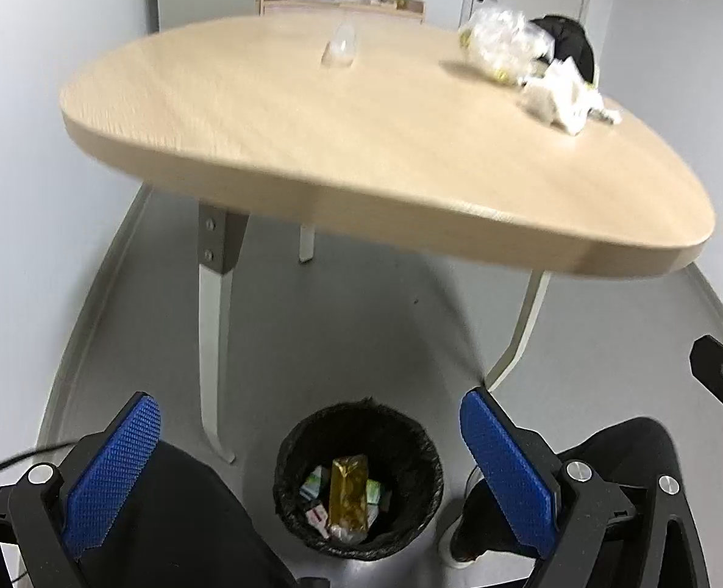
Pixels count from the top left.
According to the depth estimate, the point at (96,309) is 883 millimetres from the camera.
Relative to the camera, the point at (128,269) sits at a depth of 1033 millimetres.
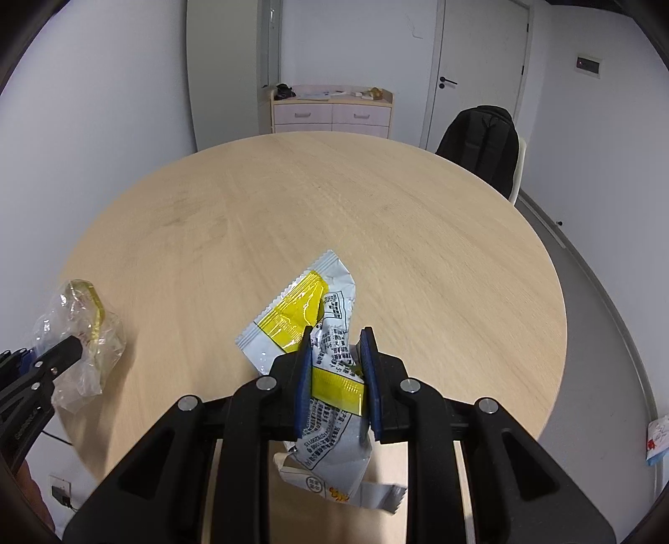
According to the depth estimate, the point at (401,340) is 206 millimetres from the camera.
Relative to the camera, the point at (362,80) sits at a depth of 1628 millimetres.
